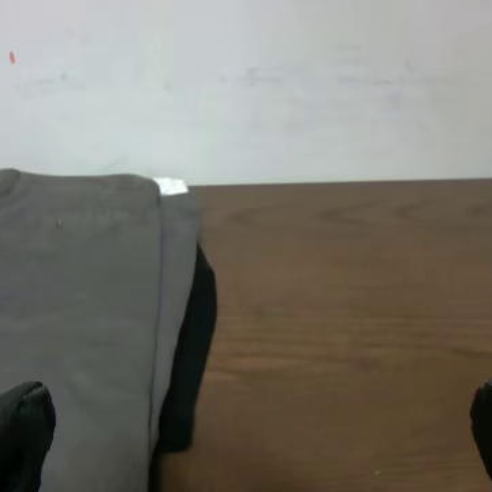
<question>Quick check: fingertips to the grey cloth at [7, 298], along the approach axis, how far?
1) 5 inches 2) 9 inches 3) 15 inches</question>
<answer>2)</answer>
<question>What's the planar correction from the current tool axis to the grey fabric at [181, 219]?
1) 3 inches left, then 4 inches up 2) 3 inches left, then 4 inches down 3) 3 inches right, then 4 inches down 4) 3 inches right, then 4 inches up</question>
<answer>2)</answer>
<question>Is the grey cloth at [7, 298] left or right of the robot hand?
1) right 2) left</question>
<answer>2)</answer>
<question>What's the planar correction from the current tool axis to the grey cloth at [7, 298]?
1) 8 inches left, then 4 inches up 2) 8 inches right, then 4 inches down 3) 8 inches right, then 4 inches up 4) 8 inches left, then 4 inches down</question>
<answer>4)</answer>
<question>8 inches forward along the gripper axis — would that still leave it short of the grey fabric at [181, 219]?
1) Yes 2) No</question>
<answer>1)</answer>
